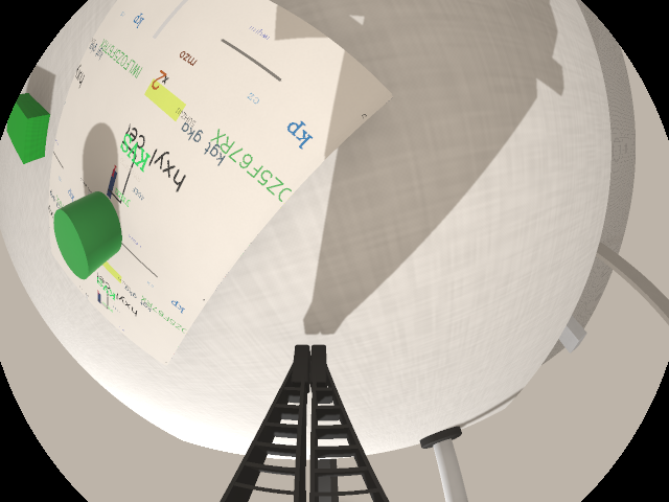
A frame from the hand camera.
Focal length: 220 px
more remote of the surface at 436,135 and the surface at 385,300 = surface at 385,300
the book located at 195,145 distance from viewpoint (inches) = 2
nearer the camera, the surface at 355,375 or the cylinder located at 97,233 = cylinder located at 97,233
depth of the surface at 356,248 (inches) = 4
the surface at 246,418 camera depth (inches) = 8
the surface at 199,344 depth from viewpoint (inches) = 5
